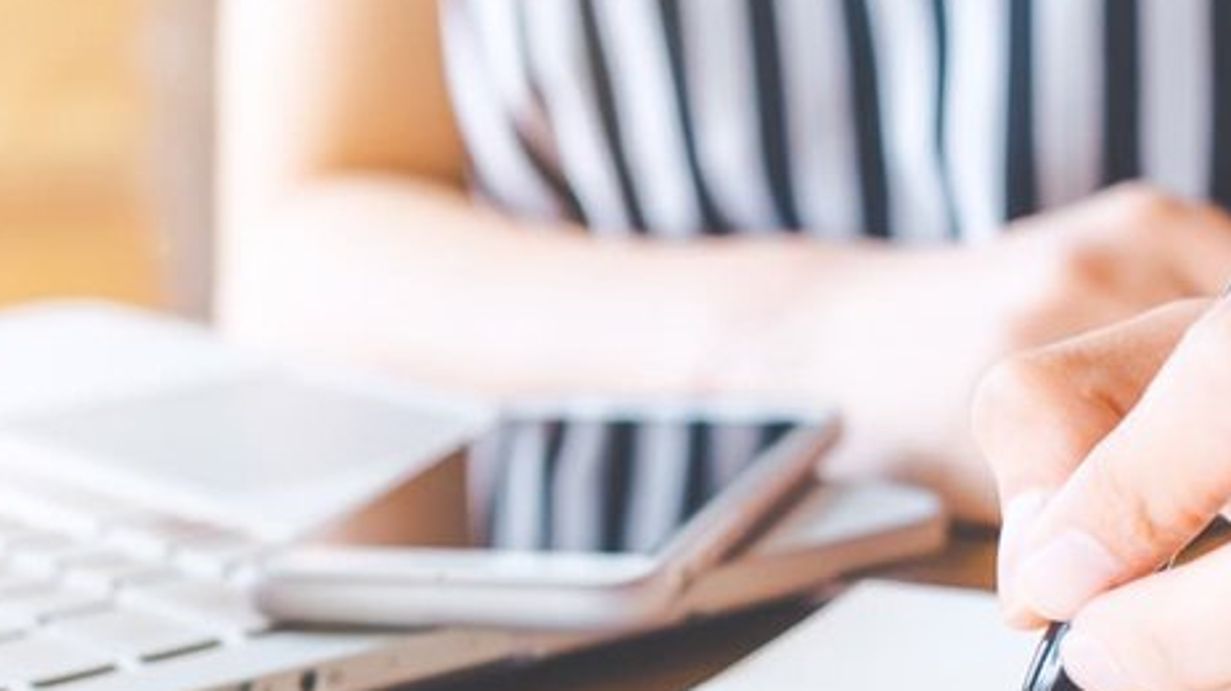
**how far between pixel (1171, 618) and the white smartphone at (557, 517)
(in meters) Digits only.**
0.166

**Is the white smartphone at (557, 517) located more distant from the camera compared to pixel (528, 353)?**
no

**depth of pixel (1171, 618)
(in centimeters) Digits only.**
49.6

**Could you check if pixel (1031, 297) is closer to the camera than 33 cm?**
no

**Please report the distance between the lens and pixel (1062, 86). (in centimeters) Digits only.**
85.1

